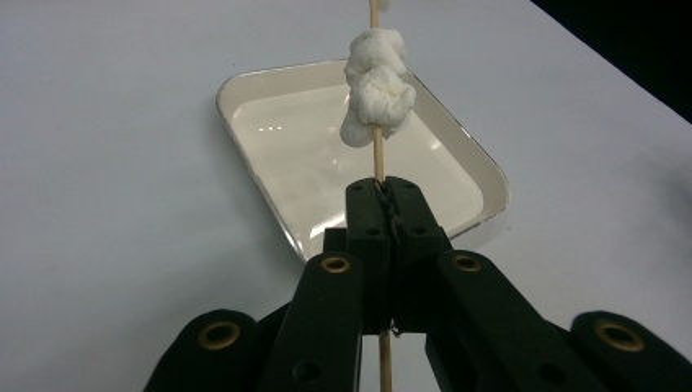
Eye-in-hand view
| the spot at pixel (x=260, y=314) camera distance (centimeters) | 16.0 |
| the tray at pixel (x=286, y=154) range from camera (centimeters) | 21.5 |
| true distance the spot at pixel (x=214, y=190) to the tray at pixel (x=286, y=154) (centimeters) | 4.8 |
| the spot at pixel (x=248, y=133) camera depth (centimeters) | 21.6 |
